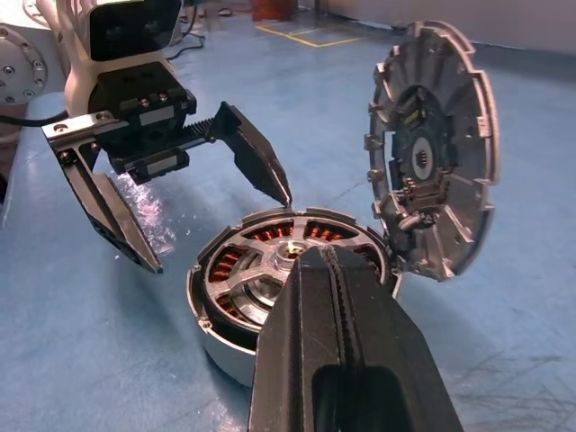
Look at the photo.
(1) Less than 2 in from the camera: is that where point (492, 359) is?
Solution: no
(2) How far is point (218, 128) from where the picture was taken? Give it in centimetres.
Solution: 21.6 cm
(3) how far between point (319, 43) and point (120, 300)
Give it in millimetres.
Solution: 667 mm
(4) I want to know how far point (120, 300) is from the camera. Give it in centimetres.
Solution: 19.1 cm
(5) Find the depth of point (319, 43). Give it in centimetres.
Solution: 70.5 cm
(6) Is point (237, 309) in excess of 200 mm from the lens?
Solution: no
